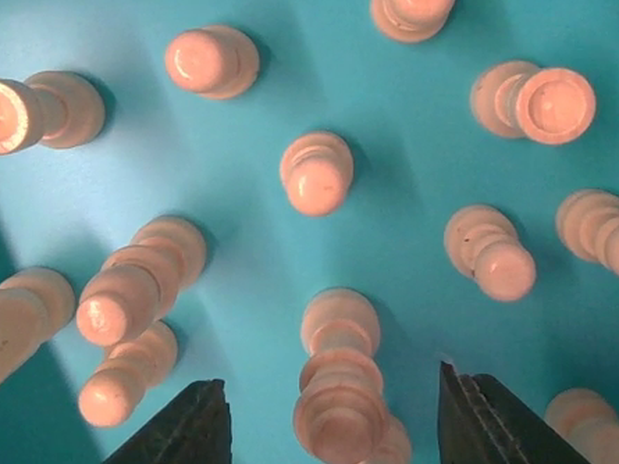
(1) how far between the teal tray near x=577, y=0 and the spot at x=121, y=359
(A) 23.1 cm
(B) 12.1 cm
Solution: (B)
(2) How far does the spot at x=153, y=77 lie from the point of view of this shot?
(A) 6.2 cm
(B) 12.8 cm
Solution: (B)
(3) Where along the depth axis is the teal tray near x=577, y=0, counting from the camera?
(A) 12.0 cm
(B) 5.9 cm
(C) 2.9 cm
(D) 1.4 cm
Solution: (A)
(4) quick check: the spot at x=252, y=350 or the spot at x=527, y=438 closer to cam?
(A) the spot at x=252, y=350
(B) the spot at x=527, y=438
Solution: (B)
